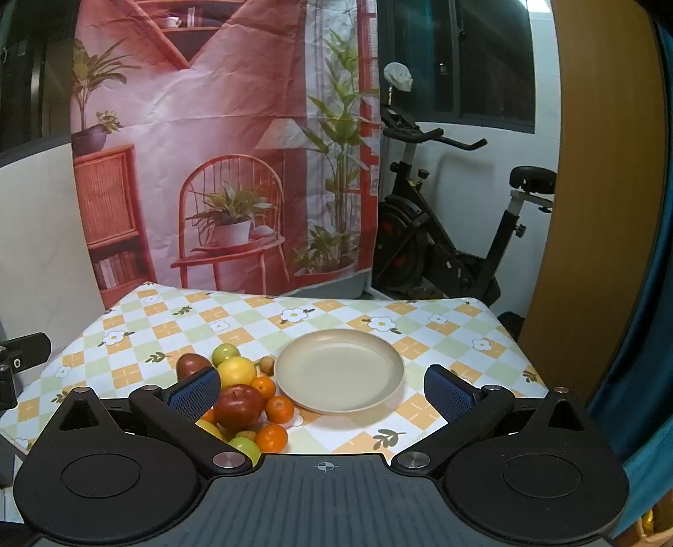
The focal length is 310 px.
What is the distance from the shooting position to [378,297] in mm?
1645

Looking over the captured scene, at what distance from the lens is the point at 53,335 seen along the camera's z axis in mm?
1027

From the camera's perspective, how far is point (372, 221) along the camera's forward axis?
1.49 meters

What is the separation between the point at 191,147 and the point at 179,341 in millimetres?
687

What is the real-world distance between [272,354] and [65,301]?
1.15 metres

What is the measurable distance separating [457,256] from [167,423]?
48.56 inches

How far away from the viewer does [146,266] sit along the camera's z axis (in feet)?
3.13

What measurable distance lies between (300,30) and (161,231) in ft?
3.07

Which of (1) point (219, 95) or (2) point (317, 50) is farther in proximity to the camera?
(2) point (317, 50)

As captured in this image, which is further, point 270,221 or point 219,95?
point 270,221

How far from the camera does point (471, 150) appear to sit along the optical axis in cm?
126.7

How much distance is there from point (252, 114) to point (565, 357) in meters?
1.29

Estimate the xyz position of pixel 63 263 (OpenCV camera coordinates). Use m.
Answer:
(-1.079, -0.128, 0.975)

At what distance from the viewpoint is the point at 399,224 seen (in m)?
1.48

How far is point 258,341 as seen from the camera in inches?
22.31

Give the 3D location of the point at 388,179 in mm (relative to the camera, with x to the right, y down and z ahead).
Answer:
(340, -590, 1520)

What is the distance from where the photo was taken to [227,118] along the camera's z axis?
3.026 ft

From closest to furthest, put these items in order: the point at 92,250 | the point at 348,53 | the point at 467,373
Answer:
1. the point at 467,373
2. the point at 92,250
3. the point at 348,53

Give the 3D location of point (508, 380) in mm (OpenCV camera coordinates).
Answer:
(311, 143, 444)

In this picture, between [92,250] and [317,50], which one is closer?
[92,250]

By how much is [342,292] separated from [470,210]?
0.79 metres

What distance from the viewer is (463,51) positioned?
3.971 ft

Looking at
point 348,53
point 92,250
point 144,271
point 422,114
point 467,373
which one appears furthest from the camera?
point 422,114
